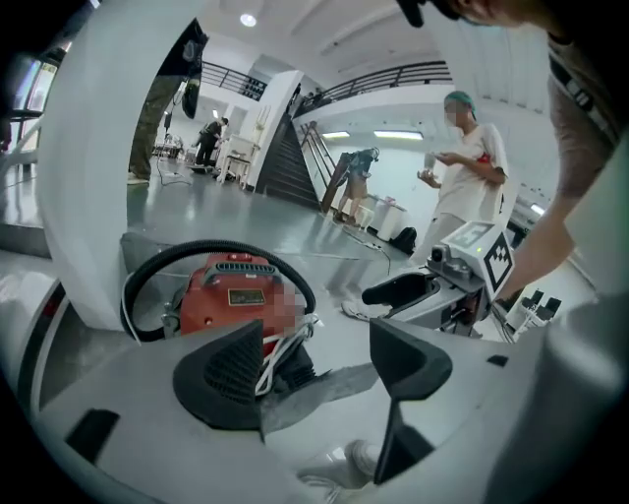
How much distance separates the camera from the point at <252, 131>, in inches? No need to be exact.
About 78 in from the camera.
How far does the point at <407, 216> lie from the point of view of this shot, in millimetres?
2778 mm, roughly.
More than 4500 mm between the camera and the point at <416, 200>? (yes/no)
No
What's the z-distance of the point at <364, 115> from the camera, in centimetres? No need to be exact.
Maybe 257 cm.
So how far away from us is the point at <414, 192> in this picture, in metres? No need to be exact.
It's 2.66 m away.
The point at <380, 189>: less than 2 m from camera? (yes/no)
No
